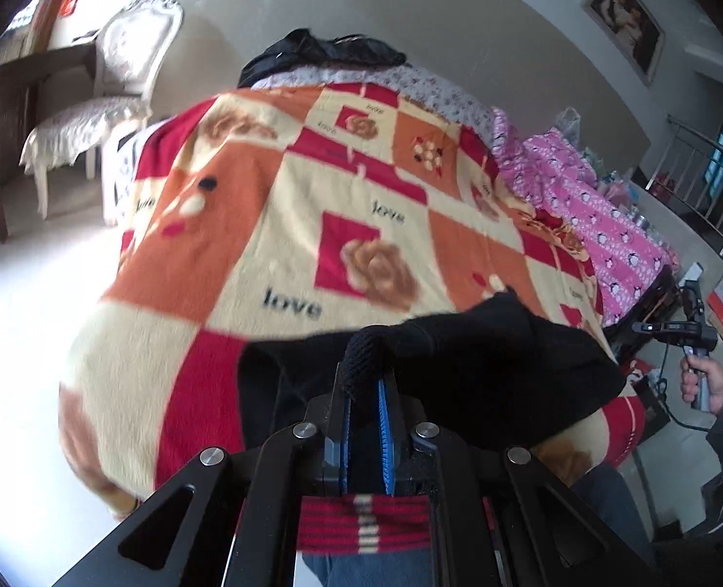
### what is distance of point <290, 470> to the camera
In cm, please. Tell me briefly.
Point <290, 470> lies at roughly 6.1 centimeters from the camera.

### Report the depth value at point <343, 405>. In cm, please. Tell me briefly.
Point <343, 405> is at a depth of 9.1 centimeters.

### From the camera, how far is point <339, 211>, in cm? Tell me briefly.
Point <339, 211> is at a depth of 41.3 centimeters.

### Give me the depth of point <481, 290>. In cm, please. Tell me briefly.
In this image, the depth of point <481, 290> is roughly 43.5 centimeters.

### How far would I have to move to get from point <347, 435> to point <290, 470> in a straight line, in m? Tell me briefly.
A string stretched from point <347, 435> to point <290, 470> would measure 0.020 meters.

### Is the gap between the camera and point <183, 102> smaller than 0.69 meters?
No

